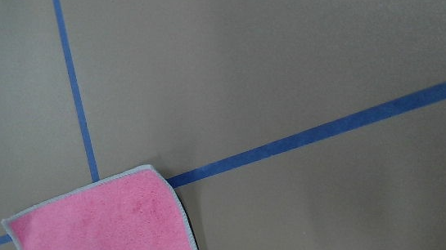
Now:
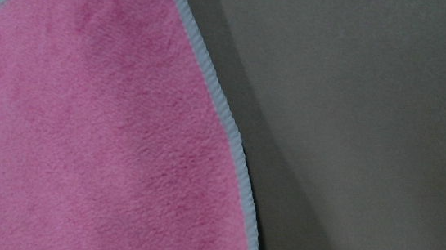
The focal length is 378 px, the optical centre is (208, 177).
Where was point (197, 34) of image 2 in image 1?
[191, 234]
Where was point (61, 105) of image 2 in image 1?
[120, 247]
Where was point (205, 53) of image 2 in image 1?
[194, 243]
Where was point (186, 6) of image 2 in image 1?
[186, 220]
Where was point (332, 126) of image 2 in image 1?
out of view
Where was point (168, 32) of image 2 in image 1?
[177, 226]
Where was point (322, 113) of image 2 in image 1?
out of view
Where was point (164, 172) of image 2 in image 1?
out of view
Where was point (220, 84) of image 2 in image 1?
out of view
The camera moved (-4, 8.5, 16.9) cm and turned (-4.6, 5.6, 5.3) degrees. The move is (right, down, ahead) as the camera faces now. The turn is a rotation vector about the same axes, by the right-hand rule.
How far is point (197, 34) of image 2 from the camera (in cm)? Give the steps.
In image 1: (191, 234)
Lens distortion: small
With the camera's turn undone = (191, 234) rotated by (4.6, -5.6, -5.3) degrees = (158, 207)
Disparity in y = 207 − 34 = 173 px
Pixels from centre = 207 − 177 = 30 px
Depth = (focal length × move down − pixels from centre × move ahead) ÷ disparity = (378 × 8.5 − 30 × 16.9) ÷ 173 = (3213 − 507) ÷ 173 = 2706 ÷ 173 = 15.6 cm
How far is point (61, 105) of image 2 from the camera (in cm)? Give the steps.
In image 1: (120, 247)
Lens distortion: small
With the camera's turn undone = (120, 247) rotated by (4.6, -5.6, -5.3) degrees = (87, 227)
Disparity in y = 227 − 105 = 122 px
Pixels from centre = 227 − 177 = 50 px
Depth = (focal length × move down − pixels from centre × move ahead) ÷ disparity = (378 × 8.5 − 50 × 16.9) ÷ 122 = (3213 − 845) ÷ 122 = 2368 ÷ 122 = 19.4 cm
